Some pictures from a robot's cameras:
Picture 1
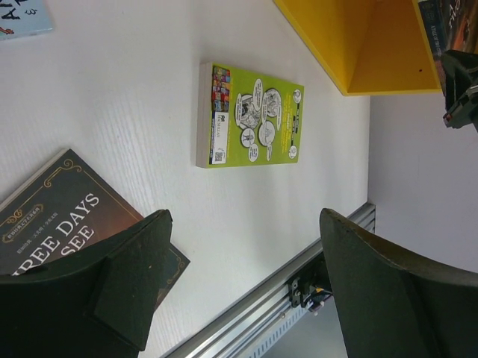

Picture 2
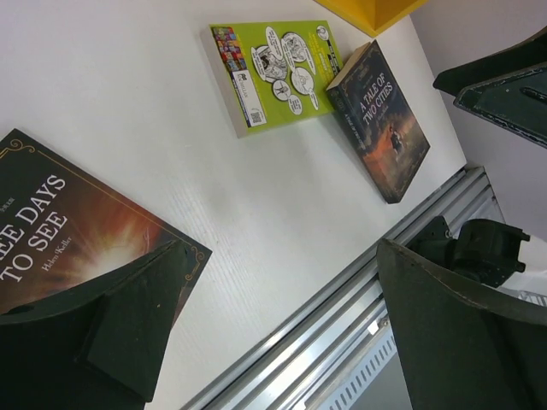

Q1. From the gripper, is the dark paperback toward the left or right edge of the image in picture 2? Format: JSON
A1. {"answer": "right"}

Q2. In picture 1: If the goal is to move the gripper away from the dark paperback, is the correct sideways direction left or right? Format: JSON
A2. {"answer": "right"}

